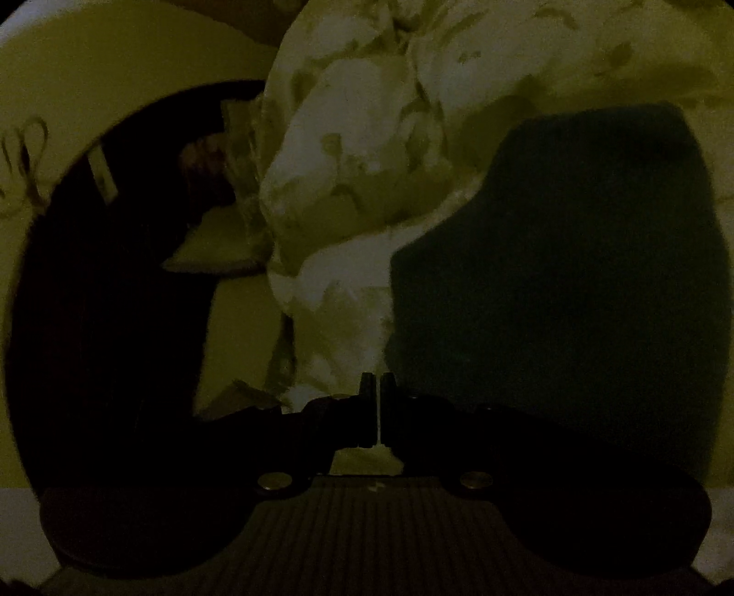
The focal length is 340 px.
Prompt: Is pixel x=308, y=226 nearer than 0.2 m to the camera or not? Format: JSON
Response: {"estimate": false}

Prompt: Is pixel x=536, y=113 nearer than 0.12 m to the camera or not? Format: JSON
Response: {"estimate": false}

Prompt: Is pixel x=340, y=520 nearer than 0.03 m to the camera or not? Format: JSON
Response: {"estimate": false}

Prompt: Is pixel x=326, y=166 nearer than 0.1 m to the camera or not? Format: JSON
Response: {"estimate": false}

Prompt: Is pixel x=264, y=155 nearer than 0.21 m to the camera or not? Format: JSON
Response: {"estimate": false}

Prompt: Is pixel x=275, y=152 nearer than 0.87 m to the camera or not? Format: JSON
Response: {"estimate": true}

